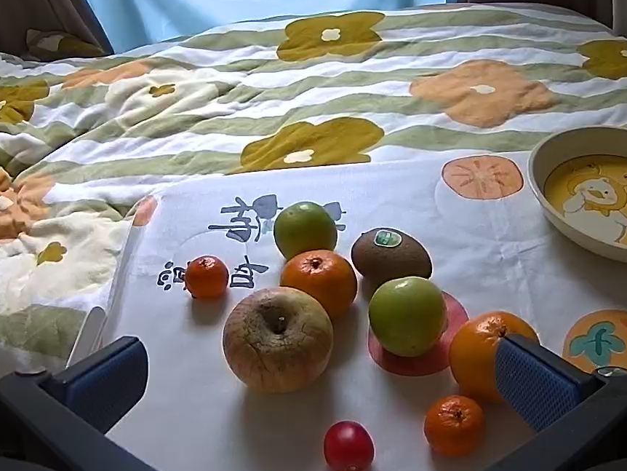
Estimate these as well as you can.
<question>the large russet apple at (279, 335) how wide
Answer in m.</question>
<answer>~0.071 m</answer>
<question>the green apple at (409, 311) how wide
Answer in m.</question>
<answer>~0.052 m</answer>
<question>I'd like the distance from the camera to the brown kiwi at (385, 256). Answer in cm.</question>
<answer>~41.2 cm</answer>
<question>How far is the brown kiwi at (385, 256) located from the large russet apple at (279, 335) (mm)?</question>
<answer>~114 mm</answer>
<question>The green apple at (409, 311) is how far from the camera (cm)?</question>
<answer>~35.5 cm</answer>
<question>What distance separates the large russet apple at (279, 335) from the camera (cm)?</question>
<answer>~34.0 cm</answer>
